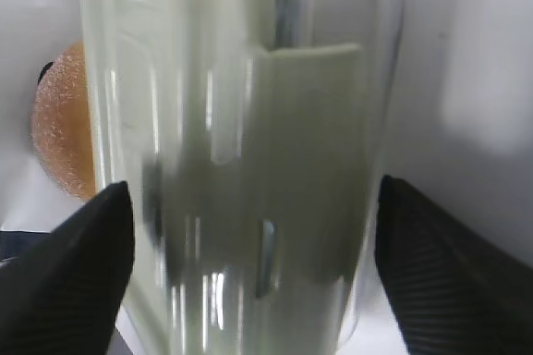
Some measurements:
Could you estimate how far the box @ (236, 141) is from the camera? ~82 millimeters
how far to strafe and how far to raise or lower to aim at the box @ (236, 141) 3 millimeters to the left, 35 millimeters up
